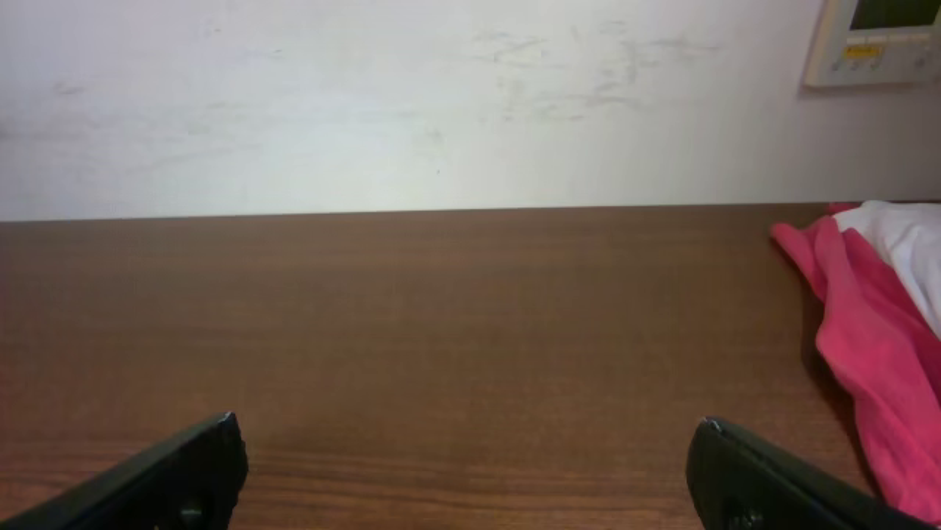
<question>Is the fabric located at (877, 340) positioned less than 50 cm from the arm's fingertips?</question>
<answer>yes</answer>
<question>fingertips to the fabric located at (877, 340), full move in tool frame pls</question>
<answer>28.6 cm to the right, 11.5 cm down and 20.9 cm forward</answer>
